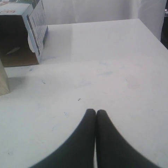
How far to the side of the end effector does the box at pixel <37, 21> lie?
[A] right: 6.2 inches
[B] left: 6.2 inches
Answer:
B
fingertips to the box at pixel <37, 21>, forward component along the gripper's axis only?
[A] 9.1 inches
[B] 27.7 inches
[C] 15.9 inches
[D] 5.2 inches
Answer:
C
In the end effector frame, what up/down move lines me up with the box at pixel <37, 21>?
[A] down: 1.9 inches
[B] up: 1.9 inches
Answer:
B
